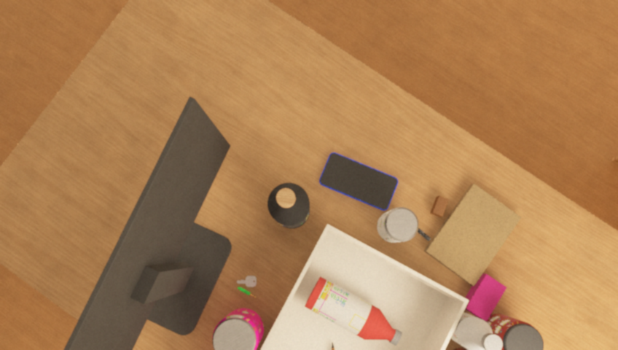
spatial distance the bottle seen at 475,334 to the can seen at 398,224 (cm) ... 23.5
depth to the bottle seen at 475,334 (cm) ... 95.5
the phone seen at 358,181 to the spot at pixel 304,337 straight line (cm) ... 34.5
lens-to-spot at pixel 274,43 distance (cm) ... 121.4
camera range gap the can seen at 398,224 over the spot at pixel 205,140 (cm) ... 14.1
